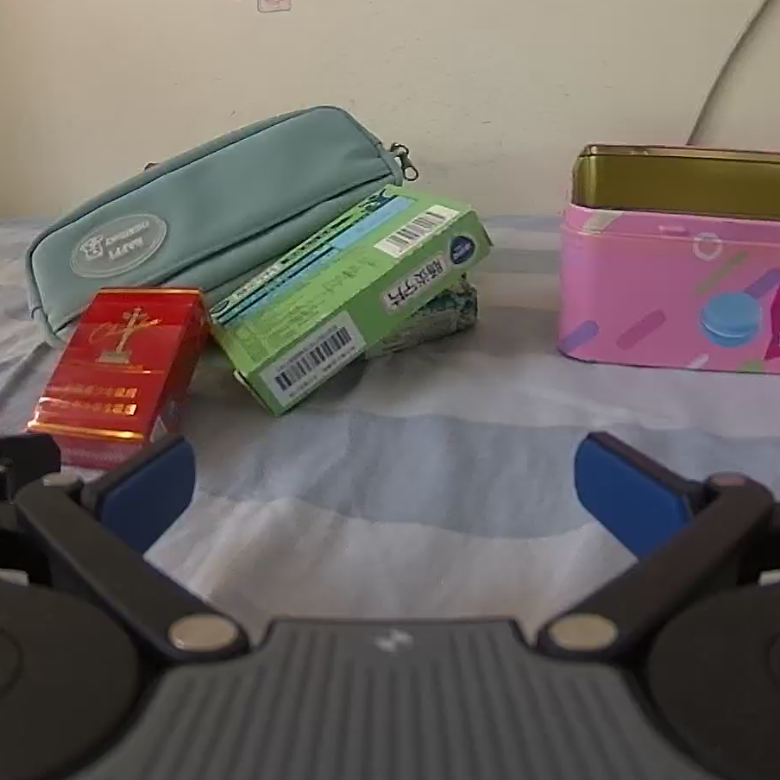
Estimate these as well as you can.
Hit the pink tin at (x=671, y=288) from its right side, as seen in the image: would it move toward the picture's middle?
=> yes
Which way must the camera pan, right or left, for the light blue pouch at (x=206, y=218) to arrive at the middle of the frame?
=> left
